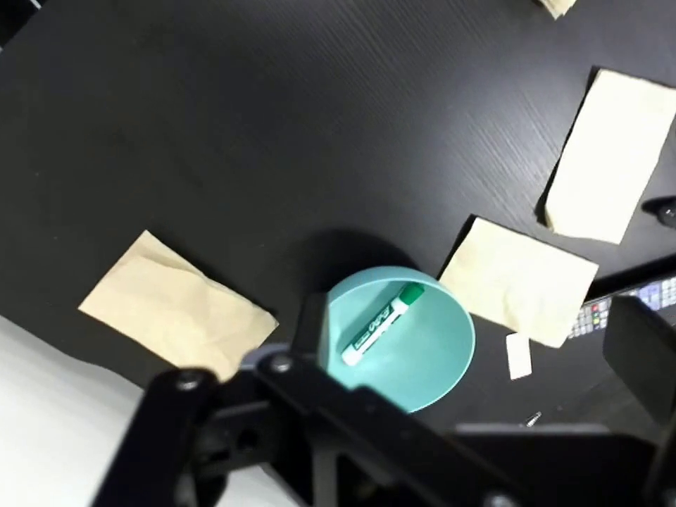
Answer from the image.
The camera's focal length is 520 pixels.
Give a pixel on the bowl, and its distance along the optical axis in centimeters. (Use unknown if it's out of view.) (432, 344), 56.5cm
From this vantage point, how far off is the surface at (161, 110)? 44.5cm.
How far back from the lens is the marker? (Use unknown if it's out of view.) 53.4cm.
